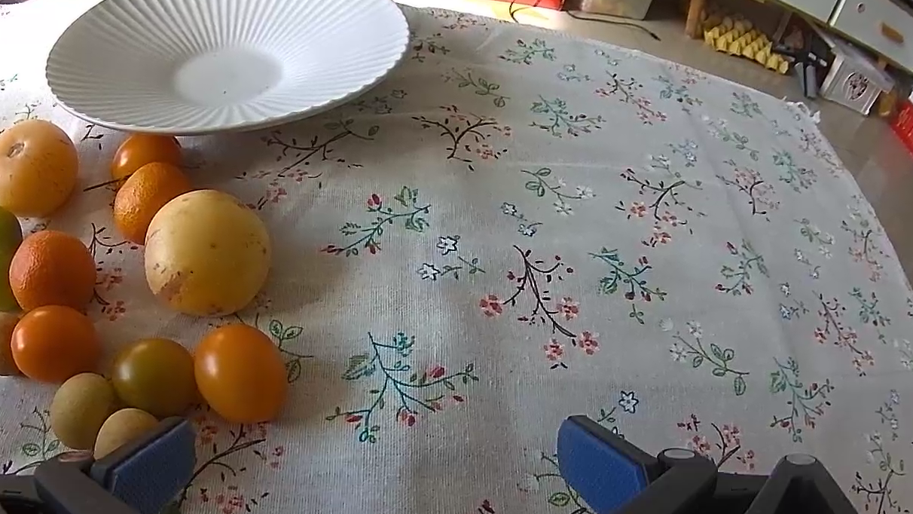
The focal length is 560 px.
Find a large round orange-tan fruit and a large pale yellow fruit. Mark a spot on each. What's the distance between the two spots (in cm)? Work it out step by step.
Large round orange-tan fruit: pixel (31, 167), depth ~ 21.9 cm
Large pale yellow fruit: pixel (208, 252), depth ~ 19.6 cm
Difference in the image plane ~ 10.7 cm
Depth difference = 21.9 - 19.6 = 2.3 cm
Distance = sqrt(difference in the image plane**2 + depth difference**2) = sqrt(10.7**2 + 2.3**2) = 10.9 cm
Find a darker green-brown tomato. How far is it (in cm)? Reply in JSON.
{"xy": [153, 377], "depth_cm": 18.0}
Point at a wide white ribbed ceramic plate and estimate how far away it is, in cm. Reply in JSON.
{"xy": [230, 43], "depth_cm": 33.0}
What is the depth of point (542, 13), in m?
1.08
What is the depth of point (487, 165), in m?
0.28
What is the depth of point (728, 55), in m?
1.12
